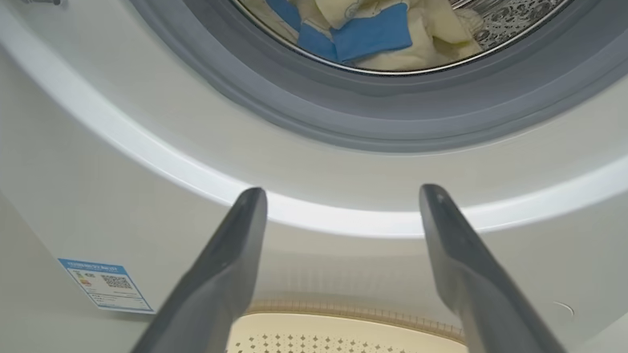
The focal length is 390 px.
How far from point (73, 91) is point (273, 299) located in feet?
0.731

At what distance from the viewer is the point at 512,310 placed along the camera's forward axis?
0.221 feet

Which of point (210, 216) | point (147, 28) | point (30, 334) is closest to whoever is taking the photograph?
point (147, 28)

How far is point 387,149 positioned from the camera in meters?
0.269

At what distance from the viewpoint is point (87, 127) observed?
9.86 inches

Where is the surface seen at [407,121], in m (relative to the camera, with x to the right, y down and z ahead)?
(0.062, -0.036, 0.253)

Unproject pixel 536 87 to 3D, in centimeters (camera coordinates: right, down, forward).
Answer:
(13.7, -5.4, 22.7)

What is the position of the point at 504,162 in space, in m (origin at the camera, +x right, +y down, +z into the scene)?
(0.136, -0.010, 0.270)

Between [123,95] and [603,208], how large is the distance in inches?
13.44

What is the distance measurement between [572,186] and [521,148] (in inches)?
2.12

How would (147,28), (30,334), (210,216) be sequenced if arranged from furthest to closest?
(30,334) > (210,216) > (147,28)

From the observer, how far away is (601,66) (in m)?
0.209

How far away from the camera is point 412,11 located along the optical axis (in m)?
0.365

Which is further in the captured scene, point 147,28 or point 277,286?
point 277,286

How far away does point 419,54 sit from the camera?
37.2 cm

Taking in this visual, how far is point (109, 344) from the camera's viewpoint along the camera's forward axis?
458 millimetres

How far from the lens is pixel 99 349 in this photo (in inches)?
17.93

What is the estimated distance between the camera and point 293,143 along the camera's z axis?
274 mm

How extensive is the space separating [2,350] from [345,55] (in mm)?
498

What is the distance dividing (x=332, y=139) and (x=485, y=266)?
0.196m

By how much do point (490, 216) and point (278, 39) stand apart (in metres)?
0.210

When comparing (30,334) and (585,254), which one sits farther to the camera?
(30,334)

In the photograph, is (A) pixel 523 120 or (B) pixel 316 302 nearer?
(A) pixel 523 120
